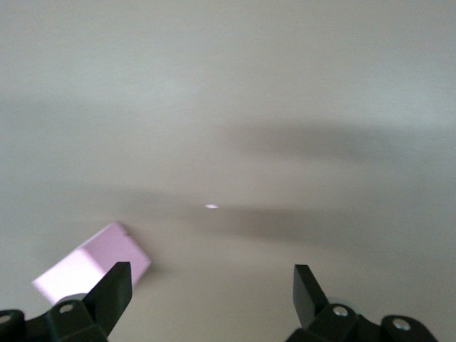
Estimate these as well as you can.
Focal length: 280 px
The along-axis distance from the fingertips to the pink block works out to 6.5 centimeters.
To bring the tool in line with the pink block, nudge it left.
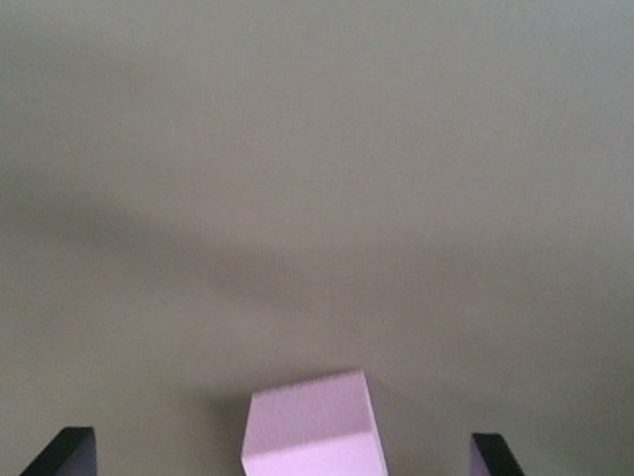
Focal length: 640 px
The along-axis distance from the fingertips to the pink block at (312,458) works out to 10.3 centimeters.
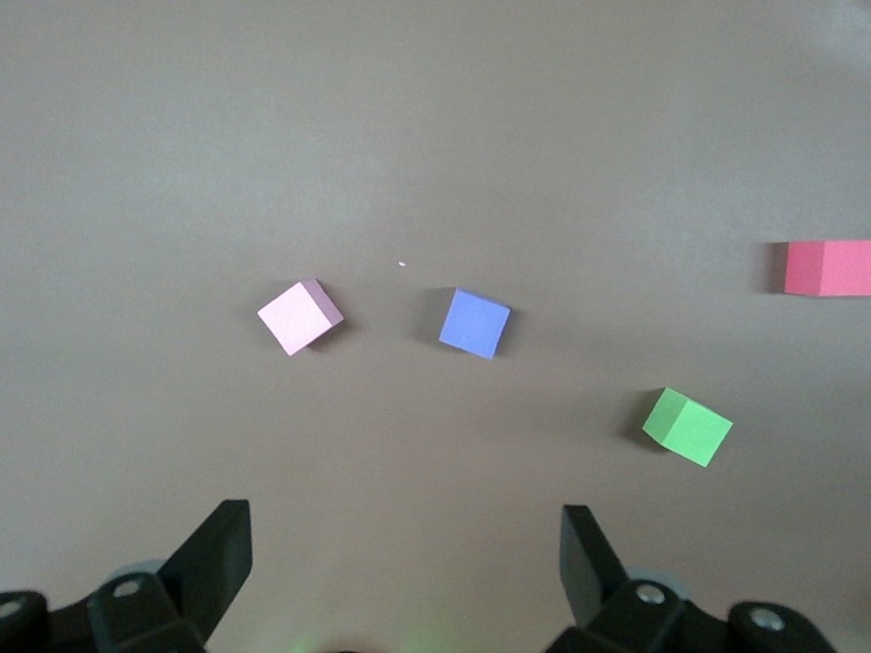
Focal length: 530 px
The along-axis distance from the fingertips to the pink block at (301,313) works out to 40.9 centimeters.
